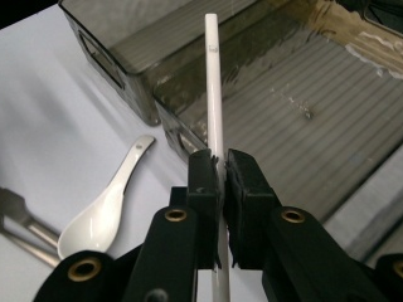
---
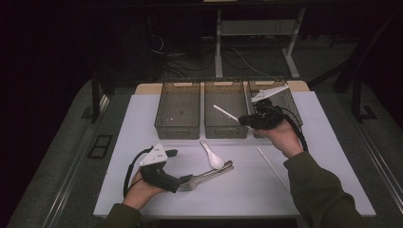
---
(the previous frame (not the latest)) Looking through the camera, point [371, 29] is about 12.1 inches away.
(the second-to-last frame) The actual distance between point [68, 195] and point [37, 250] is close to 2.1 inches.
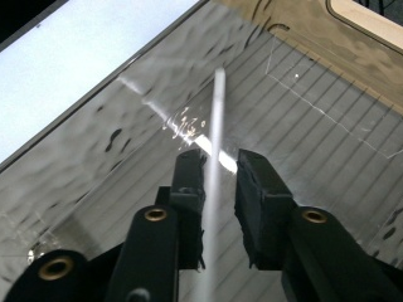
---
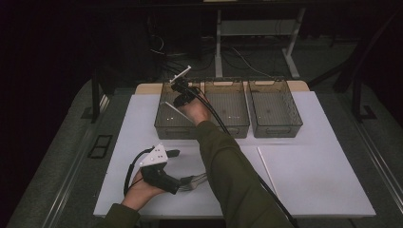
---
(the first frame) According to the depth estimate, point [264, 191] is 3.0 inches from the camera.
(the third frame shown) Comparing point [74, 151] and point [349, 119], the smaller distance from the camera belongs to point [74, 151].
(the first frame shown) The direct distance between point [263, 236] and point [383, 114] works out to 10.4 inches.
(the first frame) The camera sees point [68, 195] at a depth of 9.9 inches.
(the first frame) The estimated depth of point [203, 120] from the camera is 11.1 inches.
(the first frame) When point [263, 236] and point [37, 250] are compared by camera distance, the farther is point [37, 250].
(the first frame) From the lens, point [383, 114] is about 10.8 inches away.
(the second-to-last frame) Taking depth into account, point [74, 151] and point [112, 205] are 2.1 inches apart.
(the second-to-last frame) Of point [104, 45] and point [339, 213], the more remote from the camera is point [104, 45].
